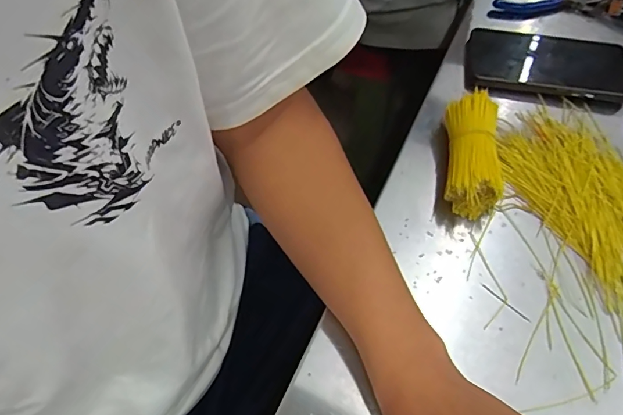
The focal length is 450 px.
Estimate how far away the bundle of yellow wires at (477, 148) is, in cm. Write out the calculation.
Opposite edges: (474, 91), (473, 221)
Physical size ≈ 11.6 cm
Apparent size = √((474 − 473)² + (221 − 91)²) = 130 px
Distance from the camera = focal length × physical size / apparent size = 450 × 11.6 / 130 = 40.2 cm
